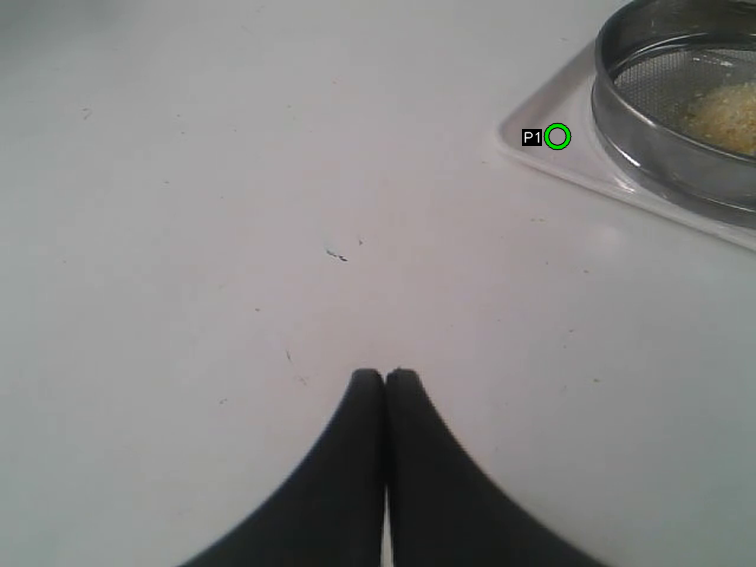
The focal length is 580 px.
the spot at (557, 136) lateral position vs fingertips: Right 11.8 centimeters
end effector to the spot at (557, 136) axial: 29.0 centimeters
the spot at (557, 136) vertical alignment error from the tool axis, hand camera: Up 1.1 centimeters
